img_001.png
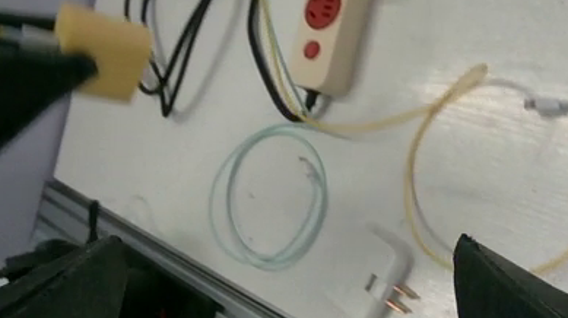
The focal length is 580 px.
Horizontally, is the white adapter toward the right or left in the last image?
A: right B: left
A
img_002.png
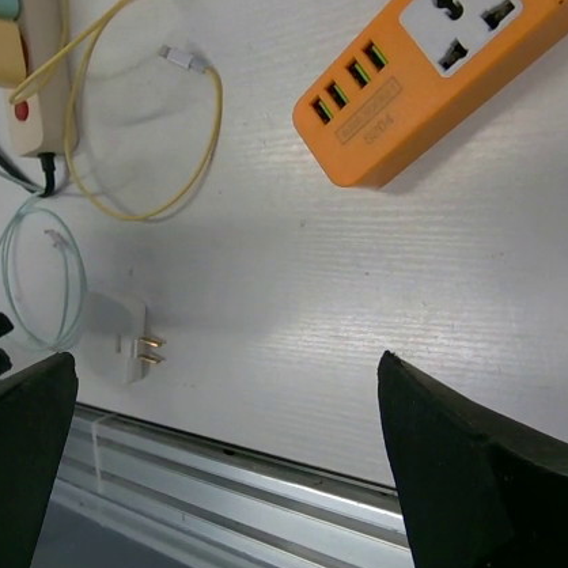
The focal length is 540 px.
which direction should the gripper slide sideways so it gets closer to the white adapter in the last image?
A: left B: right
A
